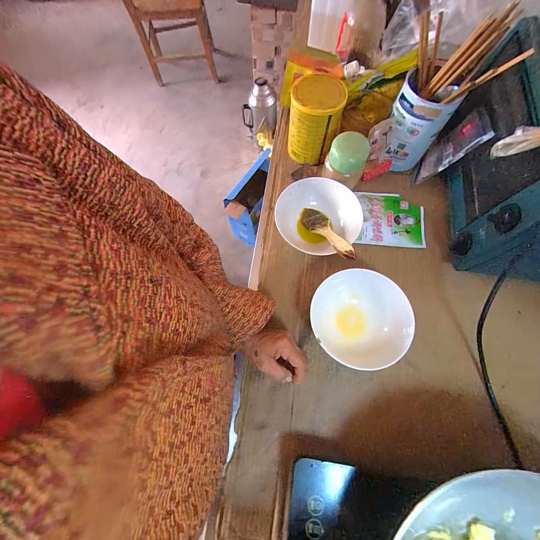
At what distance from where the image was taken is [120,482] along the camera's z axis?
0.154 meters

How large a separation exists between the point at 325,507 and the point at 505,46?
0.729 meters

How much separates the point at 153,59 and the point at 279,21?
962 millimetres

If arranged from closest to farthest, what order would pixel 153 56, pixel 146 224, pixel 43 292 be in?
1. pixel 43 292
2. pixel 146 224
3. pixel 153 56

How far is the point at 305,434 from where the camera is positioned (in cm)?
39.9

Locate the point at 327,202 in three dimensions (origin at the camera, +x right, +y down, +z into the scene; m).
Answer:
(0.109, -0.128, 0.480)

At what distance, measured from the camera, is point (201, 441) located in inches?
8.81

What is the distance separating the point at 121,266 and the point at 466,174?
55.7cm

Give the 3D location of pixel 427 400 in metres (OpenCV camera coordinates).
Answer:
(0.256, 0.212, 0.412)

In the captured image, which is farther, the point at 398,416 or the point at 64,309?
the point at 398,416

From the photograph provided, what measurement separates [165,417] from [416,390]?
406 mm

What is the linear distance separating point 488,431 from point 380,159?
49.5 centimetres

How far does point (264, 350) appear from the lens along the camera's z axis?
15.11 inches

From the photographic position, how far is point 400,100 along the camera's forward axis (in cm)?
43.7

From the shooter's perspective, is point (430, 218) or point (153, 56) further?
point (153, 56)

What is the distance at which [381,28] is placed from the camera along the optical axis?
50.4 centimetres

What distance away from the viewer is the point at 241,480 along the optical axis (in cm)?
37.9

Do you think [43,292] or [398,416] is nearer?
[43,292]

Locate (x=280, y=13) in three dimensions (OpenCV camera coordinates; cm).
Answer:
(4.2, -104.9, 103.4)

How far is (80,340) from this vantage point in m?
0.121

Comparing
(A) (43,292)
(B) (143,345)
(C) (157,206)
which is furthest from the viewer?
(C) (157,206)

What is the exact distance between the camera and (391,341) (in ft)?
1.271

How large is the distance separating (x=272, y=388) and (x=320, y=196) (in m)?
0.356
